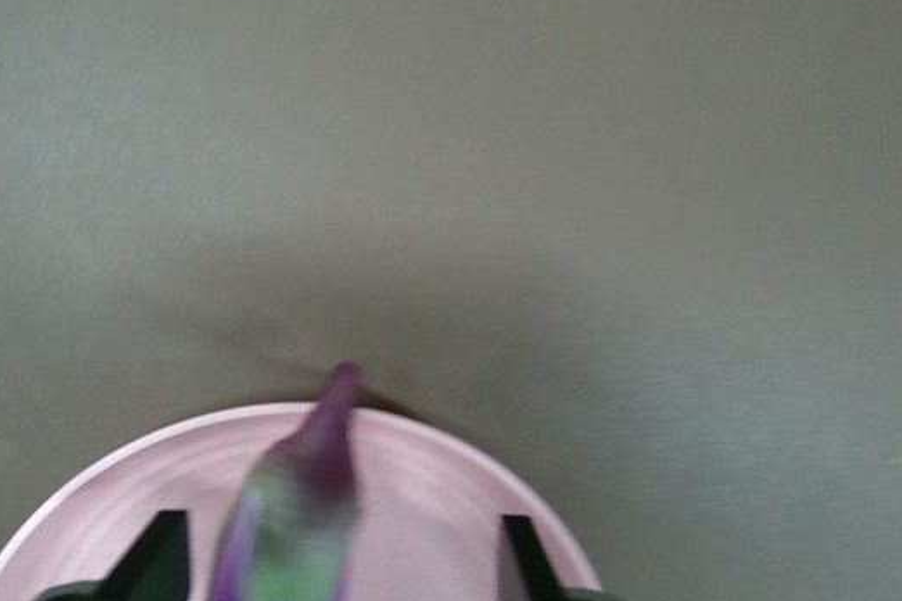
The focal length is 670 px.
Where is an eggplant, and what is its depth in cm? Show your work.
Location: (285, 572)
Edge pixels: (224, 533), (348, 559)
Apparent size = sqrt((348 - 224)^2 + (559 - 533)^2) = 127 px
Real size: about 3.2 cm
Depth = focal length * real size / apparent size = 670 * 3.2 / 127 = 16.9 cm
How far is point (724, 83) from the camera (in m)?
0.220
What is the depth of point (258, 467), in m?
0.177
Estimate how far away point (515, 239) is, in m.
0.217
